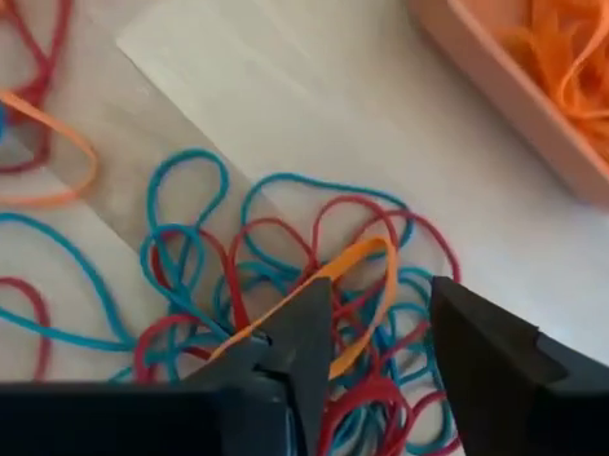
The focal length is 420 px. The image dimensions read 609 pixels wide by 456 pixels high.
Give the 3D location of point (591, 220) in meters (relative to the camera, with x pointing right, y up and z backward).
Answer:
(0.123, 0.003, -0.168)

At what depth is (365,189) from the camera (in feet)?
0.531

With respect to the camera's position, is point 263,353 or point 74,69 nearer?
point 263,353

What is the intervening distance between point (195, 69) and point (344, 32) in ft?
0.191

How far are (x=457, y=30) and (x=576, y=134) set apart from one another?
0.051m

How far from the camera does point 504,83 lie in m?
0.134

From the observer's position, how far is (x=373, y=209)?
0.162 m

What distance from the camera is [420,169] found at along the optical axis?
0.164m

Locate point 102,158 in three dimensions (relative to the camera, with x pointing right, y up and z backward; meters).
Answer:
(-0.072, 0.025, -0.157)

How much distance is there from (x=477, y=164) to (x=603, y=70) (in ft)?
0.188

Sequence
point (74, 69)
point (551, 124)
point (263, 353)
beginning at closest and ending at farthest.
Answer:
point (263, 353) → point (551, 124) → point (74, 69)

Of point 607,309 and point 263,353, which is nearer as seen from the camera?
point 263,353

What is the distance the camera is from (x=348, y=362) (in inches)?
6.11

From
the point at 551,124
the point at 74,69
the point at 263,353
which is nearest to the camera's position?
the point at 263,353

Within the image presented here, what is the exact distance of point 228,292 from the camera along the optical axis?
0.159 m

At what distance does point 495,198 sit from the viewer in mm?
166

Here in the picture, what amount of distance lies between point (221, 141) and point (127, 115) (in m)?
0.034

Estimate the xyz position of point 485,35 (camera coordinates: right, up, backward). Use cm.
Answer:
(5.6, 6.0, -12.4)

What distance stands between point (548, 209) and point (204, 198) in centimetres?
13.9

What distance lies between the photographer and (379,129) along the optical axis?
0.163 meters

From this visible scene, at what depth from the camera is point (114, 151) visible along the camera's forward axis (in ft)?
0.516

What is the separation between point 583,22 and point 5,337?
0.239 meters

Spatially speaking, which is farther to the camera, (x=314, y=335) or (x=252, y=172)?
(x=252, y=172)
